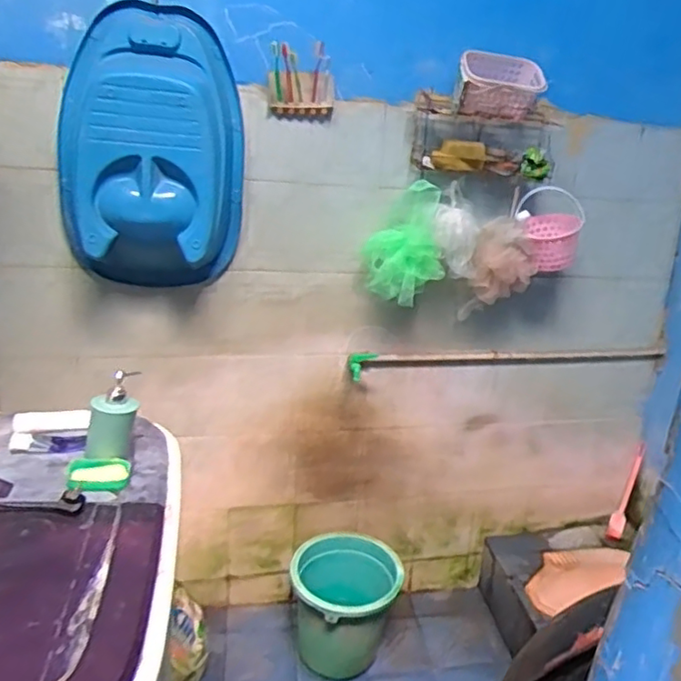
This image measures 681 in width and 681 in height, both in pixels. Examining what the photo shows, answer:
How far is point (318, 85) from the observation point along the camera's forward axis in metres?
1.575

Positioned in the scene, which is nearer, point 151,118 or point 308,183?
point 151,118

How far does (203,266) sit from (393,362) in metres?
0.626

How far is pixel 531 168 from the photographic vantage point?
1659mm

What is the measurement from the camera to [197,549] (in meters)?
2.108

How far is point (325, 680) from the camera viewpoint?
1921 mm

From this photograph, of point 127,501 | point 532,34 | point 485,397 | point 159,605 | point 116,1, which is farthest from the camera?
point 485,397

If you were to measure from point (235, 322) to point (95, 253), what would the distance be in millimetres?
443

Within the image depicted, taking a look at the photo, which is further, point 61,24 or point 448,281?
point 448,281

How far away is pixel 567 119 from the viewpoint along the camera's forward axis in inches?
67.20

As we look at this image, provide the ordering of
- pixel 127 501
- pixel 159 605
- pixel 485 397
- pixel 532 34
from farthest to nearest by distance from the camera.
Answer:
pixel 485 397 > pixel 532 34 > pixel 127 501 > pixel 159 605

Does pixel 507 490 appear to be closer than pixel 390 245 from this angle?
No

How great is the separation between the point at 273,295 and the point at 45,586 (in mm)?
1021

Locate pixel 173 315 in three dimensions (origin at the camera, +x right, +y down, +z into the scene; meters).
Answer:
(-0.469, -0.075, 1.827)

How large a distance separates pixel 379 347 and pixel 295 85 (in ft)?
2.529

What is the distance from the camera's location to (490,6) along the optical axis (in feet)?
5.257

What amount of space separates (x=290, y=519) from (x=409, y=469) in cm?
41.9

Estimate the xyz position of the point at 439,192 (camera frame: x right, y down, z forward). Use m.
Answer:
(0.264, -0.395, 1.620)

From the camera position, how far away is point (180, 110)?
1.478 metres

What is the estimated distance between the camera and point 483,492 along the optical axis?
2165mm

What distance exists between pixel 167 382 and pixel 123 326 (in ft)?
0.684

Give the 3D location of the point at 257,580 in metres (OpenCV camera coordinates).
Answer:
(-0.265, 0.784, 2.183)

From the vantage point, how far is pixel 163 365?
1.873 m
